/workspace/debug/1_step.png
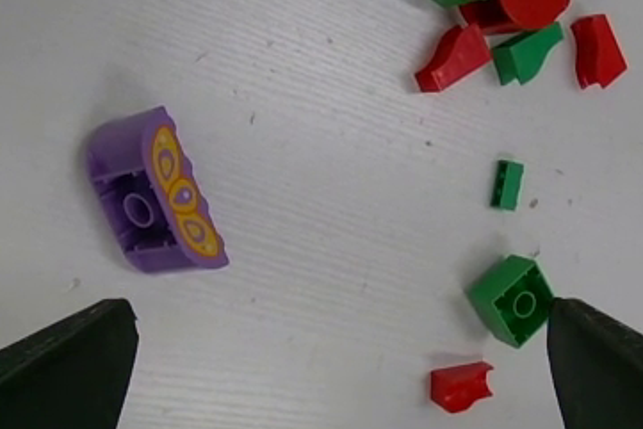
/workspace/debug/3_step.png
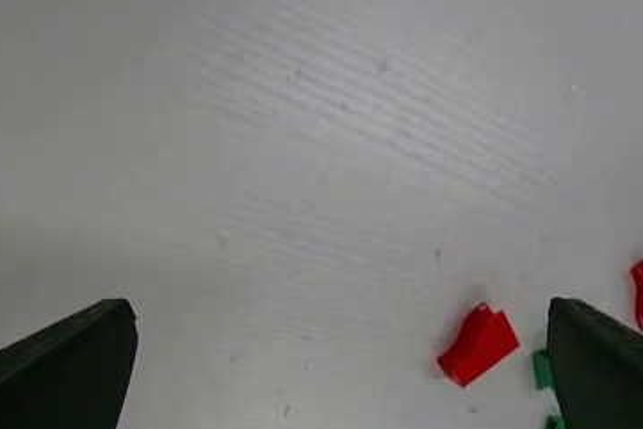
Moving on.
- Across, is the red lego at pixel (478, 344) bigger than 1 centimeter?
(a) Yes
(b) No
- (a) Yes
